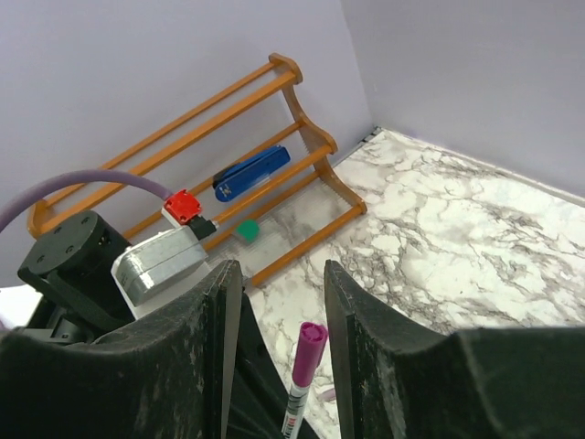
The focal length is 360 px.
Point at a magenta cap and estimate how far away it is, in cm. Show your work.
Pixel: (313, 334)
Opposite edges: (296, 352), (320, 358)
Span in the image = √((320 - 296)² + (358 - 352)²) = 25 px
True span ≈ 1.1 cm
Depth = focal length × true span / span in the image = 360 × 1.1 / 25 = 15.8 cm
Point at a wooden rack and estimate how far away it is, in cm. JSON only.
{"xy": [322, 145], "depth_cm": 68.0}
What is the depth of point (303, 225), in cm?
76.7
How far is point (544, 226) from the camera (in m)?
0.571
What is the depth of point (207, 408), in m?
0.094
